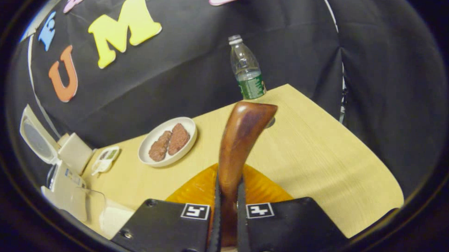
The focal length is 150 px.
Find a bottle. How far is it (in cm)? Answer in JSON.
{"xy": [243, 60], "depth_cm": 33.4}
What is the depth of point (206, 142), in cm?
37.4
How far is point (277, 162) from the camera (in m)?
0.238
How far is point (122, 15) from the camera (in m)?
0.398
